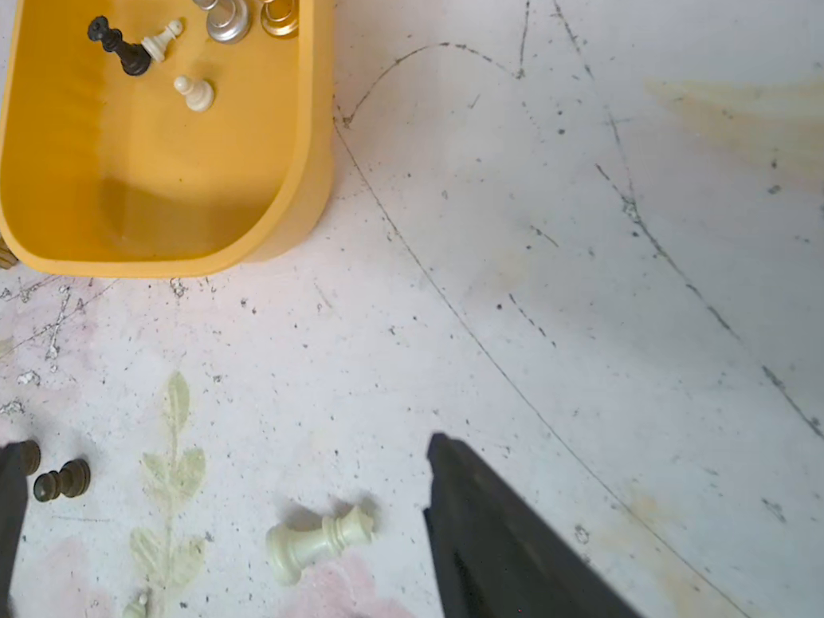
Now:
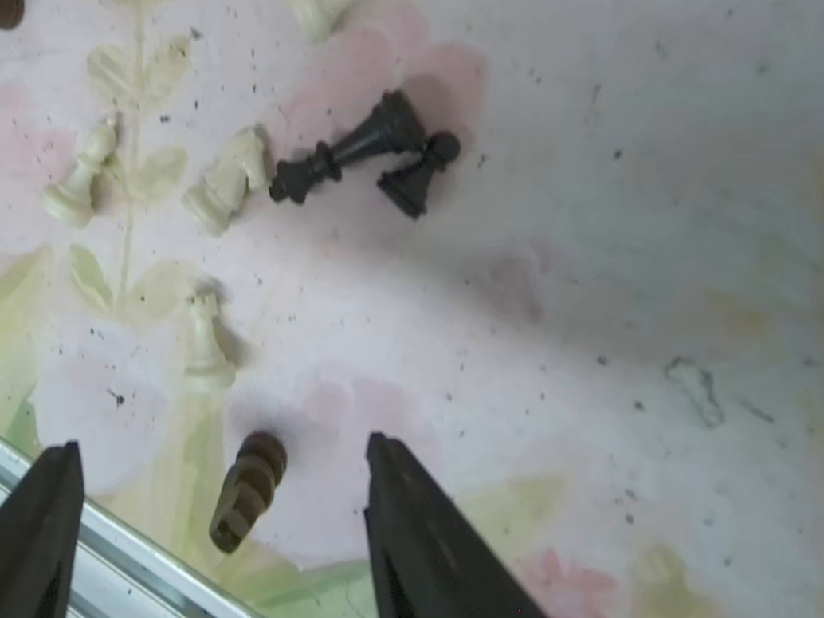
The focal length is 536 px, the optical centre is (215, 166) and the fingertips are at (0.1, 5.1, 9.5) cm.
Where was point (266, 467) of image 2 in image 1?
out of view
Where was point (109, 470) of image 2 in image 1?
out of view
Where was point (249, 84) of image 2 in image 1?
[246, 593]
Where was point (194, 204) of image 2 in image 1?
out of view
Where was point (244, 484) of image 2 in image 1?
out of view
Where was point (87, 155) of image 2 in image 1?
out of view
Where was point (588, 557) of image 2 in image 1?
out of view
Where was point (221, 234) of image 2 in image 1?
out of view
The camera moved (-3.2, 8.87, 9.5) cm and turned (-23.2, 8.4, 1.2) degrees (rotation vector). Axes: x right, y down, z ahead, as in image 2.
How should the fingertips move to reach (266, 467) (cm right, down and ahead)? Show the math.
Match in image 1: out of view, so can't triangulate
Depth: about 17.0 cm
Right of the camera: about 1.6 cm
Down from the camera: about 8.9 cm
From the fingertips = (right, down, depth) - fingertips = (1.6, 8.9, 17.0) - (0.1, 5.1, 9.5) = (1.5, 3.8, 7.5) cm
Between the fingers? no
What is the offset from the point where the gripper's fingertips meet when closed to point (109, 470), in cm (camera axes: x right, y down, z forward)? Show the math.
Match in image 1: out of view, so can't triangulate
Depth: about 21.1 cm
Right of the camera: about -4.2 cm
Down from the camera: about 11.2 cm
From the fingertips = (right, down, depth) - fingertips = (-4.2, 11.2, 21.1) - (0.1, 5.1, 9.5) = (-4.3, 6.1, 11.6) cm
Between the fingers? no
